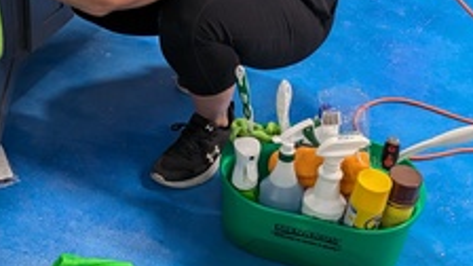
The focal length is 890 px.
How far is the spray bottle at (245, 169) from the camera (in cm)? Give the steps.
Opposite edges: (248, 136), (244, 194)
Physical size ≈ 11.0 cm
Apparent size = √((248 − 244)² + (194 − 136)²) = 58 px
Depth = focal length × physical size ÷ apparent size = 890 × 11.0 ÷ 58 = 168.8 cm
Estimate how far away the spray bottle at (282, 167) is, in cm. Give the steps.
Opposite edges: (306, 119), (293, 212)
Physical size ≈ 17.5 cm
Apparent size = √((306 − 293)² + (212 − 119)²) = 94 px
Depth = focal length × physical size ÷ apparent size = 890 × 17.5 ÷ 94 = 165.7 cm
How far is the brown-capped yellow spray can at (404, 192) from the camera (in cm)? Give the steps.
Opposite edges: (406, 164), (395, 227)
Physical size ≈ 11.4 cm
Apparent size = √((406 − 395)² + (227 − 164)²) = 64 px
Depth = focal length × physical size ÷ apparent size = 890 × 11.4 ÷ 64 = 158.5 cm
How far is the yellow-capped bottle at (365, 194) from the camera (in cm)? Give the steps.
Opposite edges: (377, 169), (359, 229)
Physical size ≈ 11.1 cm
Apparent size = √((377 − 359)² + (229 − 169)²) = 63 px
Depth = focal length × physical size ÷ apparent size = 890 × 11.1 ÷ 63 = 156.8 cm
